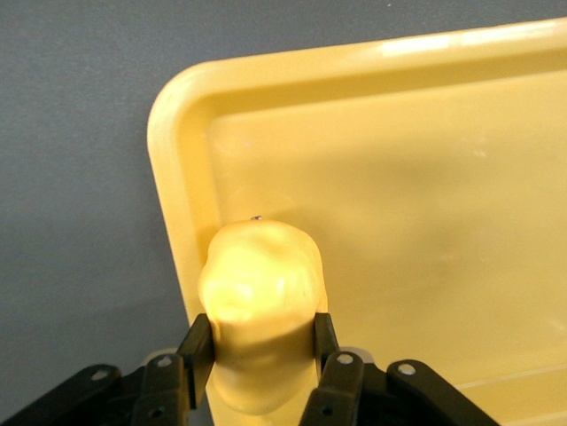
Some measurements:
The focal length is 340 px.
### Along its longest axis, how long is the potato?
From one end to the other, the potato is roughly 8.8 cm.

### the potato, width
The width of the potato is 4.9 cm.

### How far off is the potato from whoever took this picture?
Relative to the camera, the potato sits at a depth of 14.5 cm.

